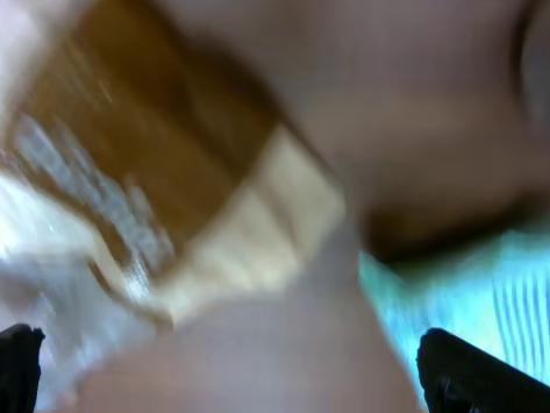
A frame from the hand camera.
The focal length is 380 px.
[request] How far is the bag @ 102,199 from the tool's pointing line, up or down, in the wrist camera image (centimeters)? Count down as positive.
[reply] -1.0
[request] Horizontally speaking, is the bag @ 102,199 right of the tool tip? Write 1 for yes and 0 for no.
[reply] 0
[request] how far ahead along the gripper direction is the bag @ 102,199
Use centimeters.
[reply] 7.1
